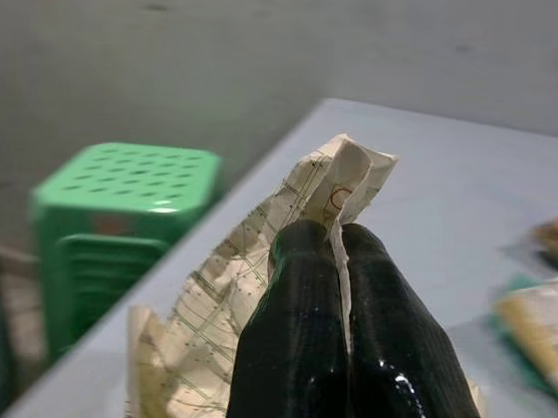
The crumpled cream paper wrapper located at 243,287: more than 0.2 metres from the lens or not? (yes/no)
no
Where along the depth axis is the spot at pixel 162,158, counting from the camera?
I'd estimate 0.793 metres.
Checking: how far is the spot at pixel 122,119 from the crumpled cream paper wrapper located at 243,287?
Around 0.918 metres.
